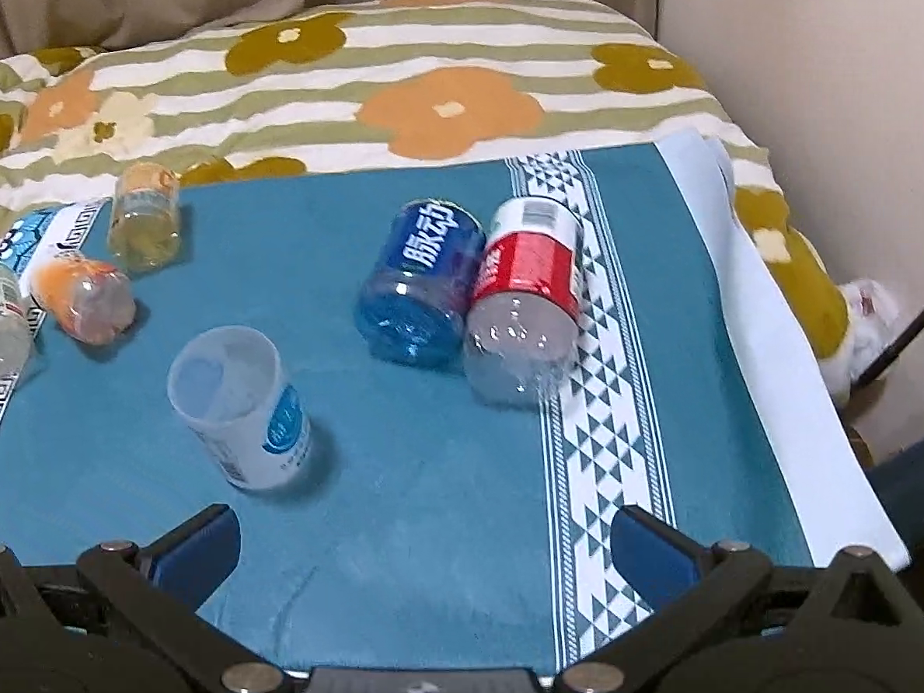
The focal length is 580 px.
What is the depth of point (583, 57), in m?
0.951
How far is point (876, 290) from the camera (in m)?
0.659
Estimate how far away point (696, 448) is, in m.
0.309
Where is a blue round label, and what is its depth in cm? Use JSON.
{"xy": [284, 426], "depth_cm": 28.5}
